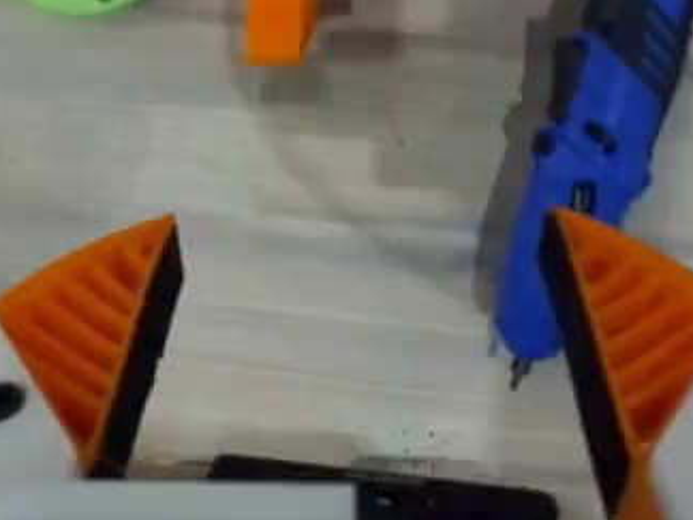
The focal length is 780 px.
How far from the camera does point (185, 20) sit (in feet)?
1.14

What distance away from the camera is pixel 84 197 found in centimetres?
38.9

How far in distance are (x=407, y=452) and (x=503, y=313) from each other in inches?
4.94

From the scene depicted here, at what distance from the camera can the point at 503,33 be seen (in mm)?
343

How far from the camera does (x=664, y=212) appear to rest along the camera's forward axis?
0.38 m

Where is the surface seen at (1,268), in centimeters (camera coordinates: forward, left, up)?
(41.1, 18.1, -0.4)

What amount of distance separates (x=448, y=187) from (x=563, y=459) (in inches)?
7.03

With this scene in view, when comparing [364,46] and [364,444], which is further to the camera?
[364,444]

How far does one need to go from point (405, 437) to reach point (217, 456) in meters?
0.11

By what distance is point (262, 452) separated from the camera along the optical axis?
457 mm

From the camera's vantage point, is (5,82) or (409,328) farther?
(409,328)

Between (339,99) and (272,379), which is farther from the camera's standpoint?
(272,379)

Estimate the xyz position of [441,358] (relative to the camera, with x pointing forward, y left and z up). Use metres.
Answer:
(0.422, -0.051, -0.052)

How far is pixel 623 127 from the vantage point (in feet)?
1.05

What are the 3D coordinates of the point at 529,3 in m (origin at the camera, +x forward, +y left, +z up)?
(0.337, -0.080, 0.113)

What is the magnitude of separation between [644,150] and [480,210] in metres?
0.08

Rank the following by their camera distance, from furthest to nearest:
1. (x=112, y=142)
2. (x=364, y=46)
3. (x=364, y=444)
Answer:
(x=364, y=444) > (x=112, y=142) > (x=364, y=46)

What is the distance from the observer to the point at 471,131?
0.36 m

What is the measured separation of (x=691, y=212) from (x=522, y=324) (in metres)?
0.10

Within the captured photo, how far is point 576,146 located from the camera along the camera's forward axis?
12.79 inches

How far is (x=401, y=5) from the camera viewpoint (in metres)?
0.34

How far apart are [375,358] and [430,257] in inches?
2.63

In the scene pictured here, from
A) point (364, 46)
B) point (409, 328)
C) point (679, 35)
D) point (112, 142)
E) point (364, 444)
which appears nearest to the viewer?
point (679, 35)
